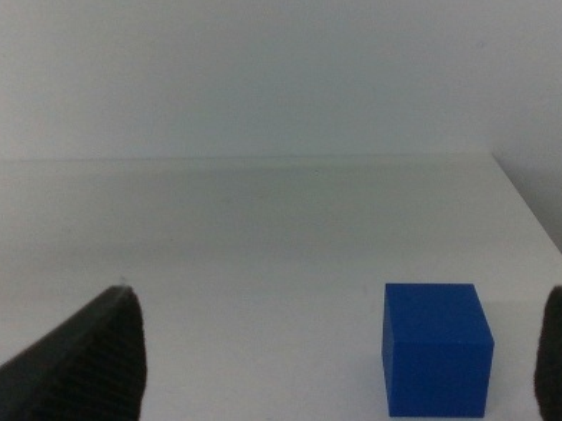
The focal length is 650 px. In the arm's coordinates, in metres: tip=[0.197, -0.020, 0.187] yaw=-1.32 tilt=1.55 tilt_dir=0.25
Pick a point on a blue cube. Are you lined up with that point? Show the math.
Blue cube: pixel (436, 345)
Spot straight below the gripper: below the picture
Error right in the picture ~ 0.056 m
Error up in the picture ~ 0.161 m
Picture right, in the arm's axes = (cos(yaw), sin(yaw)) = (cos(-1.32), sin(-1.32)) = (0.248, -0.969)
Picture up, in the arm's axes = (-sin(yaw), cos(yaw)) = (0.969, 0.248)
Move = error right * picture right + error up * picture up = 0.056 * (0.248, -0.969) + 0.161 * (0.969, 0.248) = (0.170, -0.014) m
New position = tip + move = (0.197, -0.020) + (0.170, -0.014) = (0.367, -0.034) m
Distance to move = sqrt(0.170**2 + (-0.014)**2) = 0.171 m
Lined up (within 0.02 m)? 0.171 >= 0.02, so no
